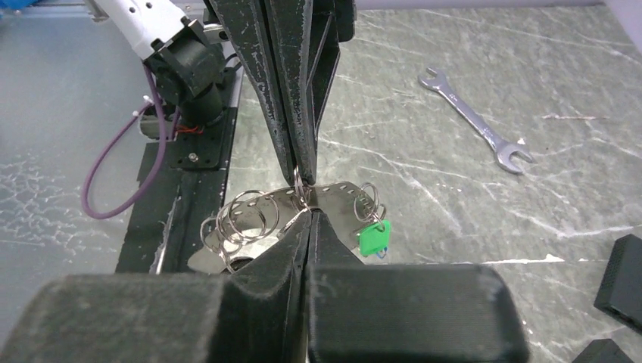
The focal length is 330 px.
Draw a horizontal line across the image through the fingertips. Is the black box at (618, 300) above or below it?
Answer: below
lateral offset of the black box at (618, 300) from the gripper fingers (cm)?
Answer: 32.6 right
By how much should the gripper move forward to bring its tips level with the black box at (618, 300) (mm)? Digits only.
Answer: 48
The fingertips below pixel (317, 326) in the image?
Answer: no
